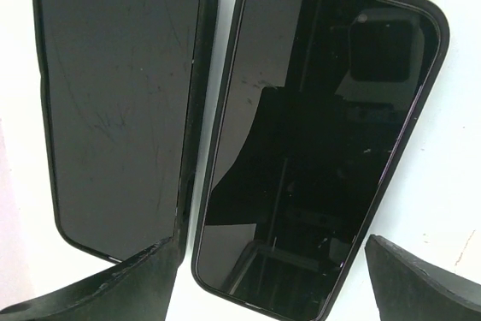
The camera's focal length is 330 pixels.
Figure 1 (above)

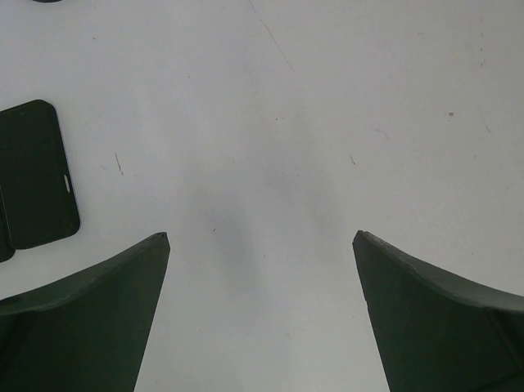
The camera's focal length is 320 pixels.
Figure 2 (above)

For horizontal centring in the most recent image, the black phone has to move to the right.
